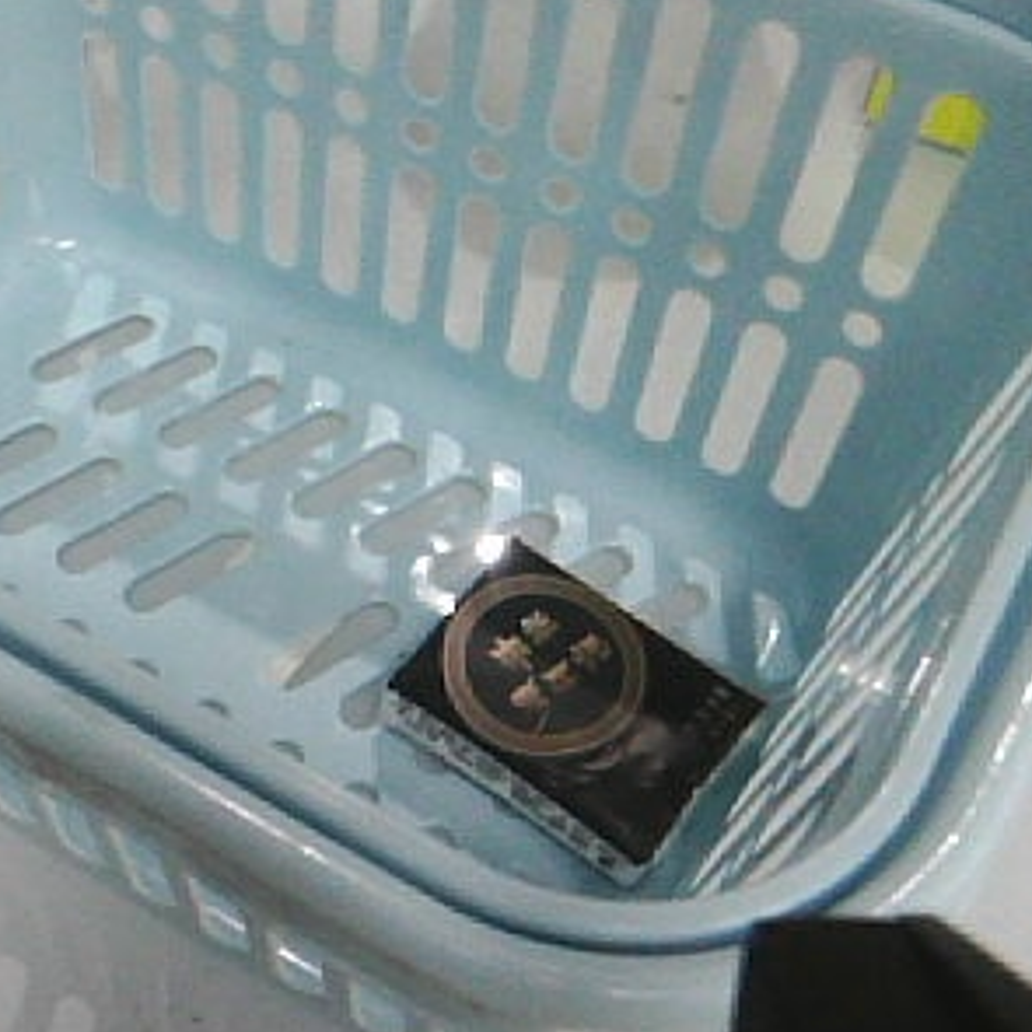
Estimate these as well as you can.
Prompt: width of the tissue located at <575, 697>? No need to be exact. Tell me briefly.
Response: The tissue located at <575, 697> measures 7cm across.

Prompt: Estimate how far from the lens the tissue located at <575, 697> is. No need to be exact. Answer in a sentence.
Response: As far as I can tell, the tissue located at <575, 697> is 40cm from the camera.

